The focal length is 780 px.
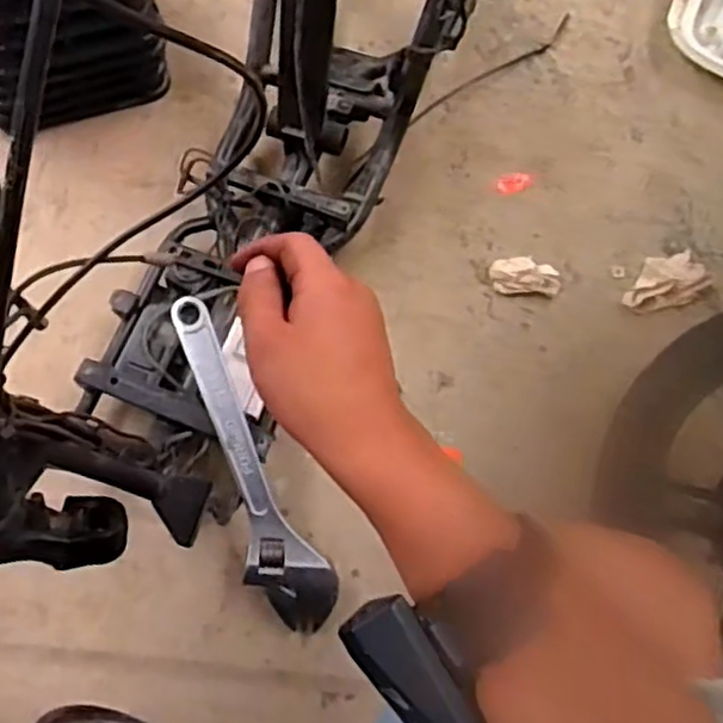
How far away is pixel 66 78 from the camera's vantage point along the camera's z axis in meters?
1.020

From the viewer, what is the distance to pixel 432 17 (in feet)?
3.140

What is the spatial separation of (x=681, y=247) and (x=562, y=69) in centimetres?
35.2

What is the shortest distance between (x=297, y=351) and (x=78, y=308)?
2.188ft

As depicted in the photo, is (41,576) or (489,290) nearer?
(41,576)

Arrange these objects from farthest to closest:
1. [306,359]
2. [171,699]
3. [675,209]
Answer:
[675,209], [171,699], [306,359]

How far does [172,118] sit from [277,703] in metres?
0.828

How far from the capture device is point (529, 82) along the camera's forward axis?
1250mm

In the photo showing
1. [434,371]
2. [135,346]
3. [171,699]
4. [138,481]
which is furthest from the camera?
[434,371]

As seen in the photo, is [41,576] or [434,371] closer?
[41,576]

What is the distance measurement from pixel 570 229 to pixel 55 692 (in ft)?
2.899

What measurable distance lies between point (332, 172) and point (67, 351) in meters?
0.442

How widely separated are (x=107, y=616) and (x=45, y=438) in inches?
15.92

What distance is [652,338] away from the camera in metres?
1.096

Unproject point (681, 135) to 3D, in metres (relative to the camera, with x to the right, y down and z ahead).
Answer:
(0.463, -0.337, 1.226)

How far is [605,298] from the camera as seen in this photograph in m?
1.111

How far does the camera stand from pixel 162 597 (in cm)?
84.6

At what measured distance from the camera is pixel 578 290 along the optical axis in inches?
43.93

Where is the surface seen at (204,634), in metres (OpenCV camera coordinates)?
(-0.174, 0.296, 0.848)

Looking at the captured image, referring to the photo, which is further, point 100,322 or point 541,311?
point 541,311

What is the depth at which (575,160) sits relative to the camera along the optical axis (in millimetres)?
1167

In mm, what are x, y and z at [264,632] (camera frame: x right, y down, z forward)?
(-111, 297, 865)

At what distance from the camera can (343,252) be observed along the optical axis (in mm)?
1077
